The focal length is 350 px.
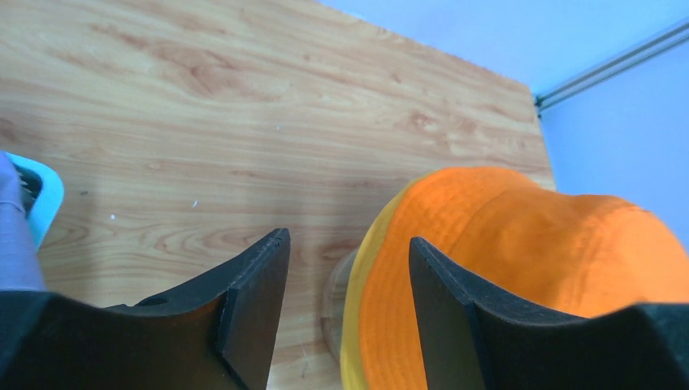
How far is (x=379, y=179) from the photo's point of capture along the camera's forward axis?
0.45m

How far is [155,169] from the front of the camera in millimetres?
312

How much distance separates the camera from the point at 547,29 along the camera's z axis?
59.1 cm

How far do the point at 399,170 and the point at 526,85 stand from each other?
470 millimetres

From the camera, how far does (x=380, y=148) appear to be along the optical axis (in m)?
0.47

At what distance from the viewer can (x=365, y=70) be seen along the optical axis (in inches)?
19.44

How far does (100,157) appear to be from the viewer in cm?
29.1

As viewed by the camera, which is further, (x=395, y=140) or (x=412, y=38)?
(x=412, y=38)

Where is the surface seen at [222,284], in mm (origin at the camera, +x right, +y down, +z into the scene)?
(-32, 21, 86)

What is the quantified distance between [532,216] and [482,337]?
170 mm

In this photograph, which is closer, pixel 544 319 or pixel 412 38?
pixel 544 319

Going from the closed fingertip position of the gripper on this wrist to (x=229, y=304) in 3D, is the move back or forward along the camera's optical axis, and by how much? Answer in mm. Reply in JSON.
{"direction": "back", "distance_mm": 72}

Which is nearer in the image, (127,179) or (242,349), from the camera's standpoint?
(242,349)

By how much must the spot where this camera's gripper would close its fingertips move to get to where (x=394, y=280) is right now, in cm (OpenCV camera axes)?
(3.1, 3.9, 9.8)

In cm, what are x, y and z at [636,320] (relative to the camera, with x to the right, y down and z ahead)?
(2.9, 1.2, 3.5)

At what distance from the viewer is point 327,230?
391mm

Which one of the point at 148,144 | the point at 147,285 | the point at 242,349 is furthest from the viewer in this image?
the point at 148,144

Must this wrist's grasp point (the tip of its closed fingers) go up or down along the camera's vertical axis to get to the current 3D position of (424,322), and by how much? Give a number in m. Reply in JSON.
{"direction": "down", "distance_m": 0.022}

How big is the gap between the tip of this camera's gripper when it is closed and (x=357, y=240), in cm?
26.1

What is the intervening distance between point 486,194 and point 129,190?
0.29 m

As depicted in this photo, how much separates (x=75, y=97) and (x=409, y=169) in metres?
0.37

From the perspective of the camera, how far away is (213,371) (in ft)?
0.23

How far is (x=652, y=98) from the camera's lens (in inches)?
25.70

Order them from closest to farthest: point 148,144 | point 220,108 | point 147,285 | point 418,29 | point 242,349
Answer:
point 242,349 → point 147,285 → point 148,144 → point 220,108 → point 418,29

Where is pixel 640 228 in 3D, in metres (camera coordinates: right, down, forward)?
(0.152, 0.016, 0.182)

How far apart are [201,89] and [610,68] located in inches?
30.36

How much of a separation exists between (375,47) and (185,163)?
13.04 inches
